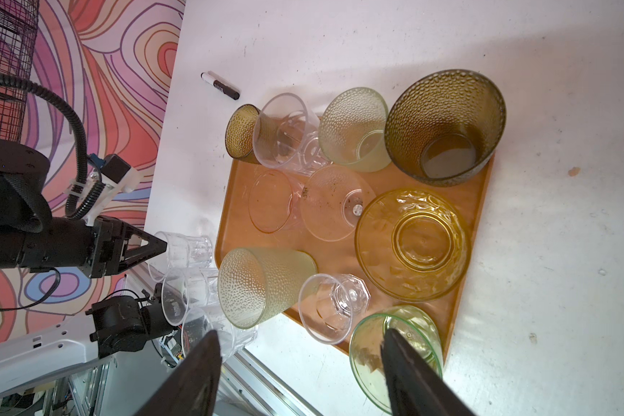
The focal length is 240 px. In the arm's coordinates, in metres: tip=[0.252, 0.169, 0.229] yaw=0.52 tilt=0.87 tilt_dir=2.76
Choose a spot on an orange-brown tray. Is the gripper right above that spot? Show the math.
Orange-brown tray: at (334, 257)
Going straight down, the gripper lands at: (385, 295)
Offset right in the picture ≈ -0.092 m
Offset up in the picture ≈ 0.025 m
Picture right, in the arm's axes = (cos(yaw), sin(yaw)) = (cos(0.52), sin(0.52)) = (0.868, 0.497)
Picture up, in the arm's axes = (-sin(yaw), cos(yaw)) = (-0.497, 0.868)
Move = offset right × picture right + offset up × picture up = -0.092 × (0.868, 0.497) + 0.025 × (-0.497, 0.868) = (-0.092, -0.024) m
Target = tip + move = (0.252, 0.169) + (-0.092, -0.024) = (0.160, 0.145) m
Distance to move = √((-0.092)² + (-0.024)²) = 0.095 m
Lined up (within 0.02 m)? 0.095 ≥ 0.02, so no
